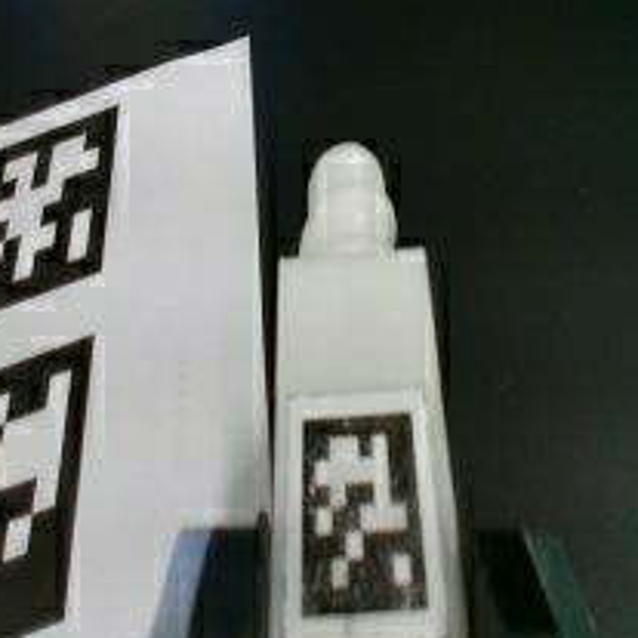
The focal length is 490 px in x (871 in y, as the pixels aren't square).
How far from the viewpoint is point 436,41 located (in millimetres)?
173

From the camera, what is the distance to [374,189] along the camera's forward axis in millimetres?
105

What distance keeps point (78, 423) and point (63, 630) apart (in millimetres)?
33

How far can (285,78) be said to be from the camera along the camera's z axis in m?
0.178

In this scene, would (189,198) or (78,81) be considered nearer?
(189,198)

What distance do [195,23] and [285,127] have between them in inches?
2.31

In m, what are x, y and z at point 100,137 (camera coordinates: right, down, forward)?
(-0.081, -0.038, 0.182)

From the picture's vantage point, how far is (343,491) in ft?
0.257

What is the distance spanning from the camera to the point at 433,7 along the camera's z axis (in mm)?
180

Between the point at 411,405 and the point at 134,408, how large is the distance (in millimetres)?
86

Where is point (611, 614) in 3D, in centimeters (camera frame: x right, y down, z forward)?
(6.0, 3.4, 9.9)

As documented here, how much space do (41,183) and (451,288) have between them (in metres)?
0.145

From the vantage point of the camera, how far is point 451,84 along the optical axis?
163 millimetres

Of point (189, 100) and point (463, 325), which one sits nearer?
point (463, 325)

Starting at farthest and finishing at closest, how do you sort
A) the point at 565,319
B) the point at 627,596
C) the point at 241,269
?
the point at 241,269, the point at 565,319, the point at 627,596

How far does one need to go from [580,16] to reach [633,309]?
73 mm

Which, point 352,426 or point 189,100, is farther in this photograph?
point 189,100

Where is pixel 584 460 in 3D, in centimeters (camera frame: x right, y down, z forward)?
(6.1, 1.8, 11.1)

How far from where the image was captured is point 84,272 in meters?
0.158

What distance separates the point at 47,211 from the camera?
172 mm

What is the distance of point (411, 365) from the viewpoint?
0.085m

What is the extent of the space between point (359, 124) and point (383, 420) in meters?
0.094

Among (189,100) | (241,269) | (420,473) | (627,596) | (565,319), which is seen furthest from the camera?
(189,100)
